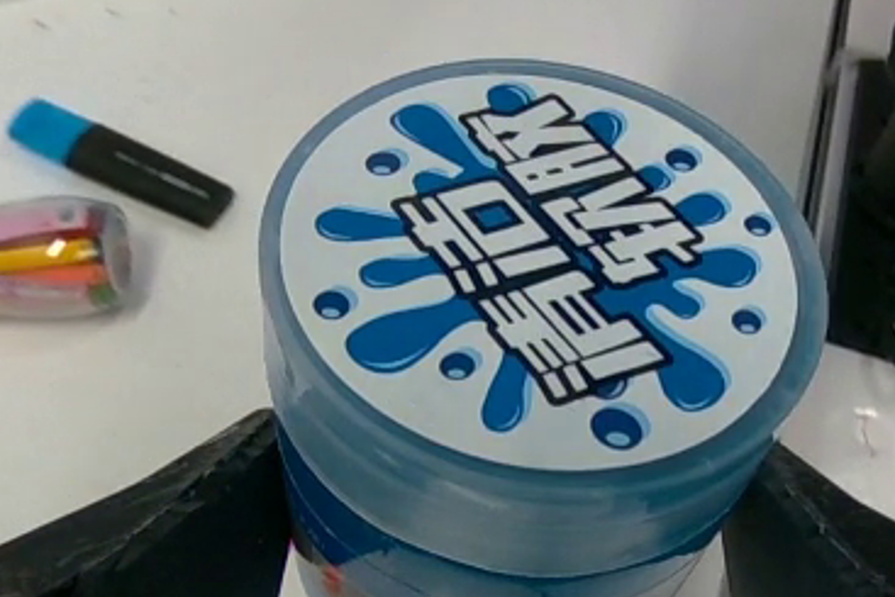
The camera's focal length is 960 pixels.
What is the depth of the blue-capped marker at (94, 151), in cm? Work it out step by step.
True size: about 10.8 cm
Opposite edges: (18, 115), (223, 212)
Size in the image = sqrt((223 - 18)^2 + (212 - 115)^2) = 227 px
Depth = focal length * true size / size in the image = 960 * 10.8 / 227 = 45.7 cm
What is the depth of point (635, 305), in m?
0.101
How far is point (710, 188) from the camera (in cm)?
11.4
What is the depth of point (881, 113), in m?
0.521
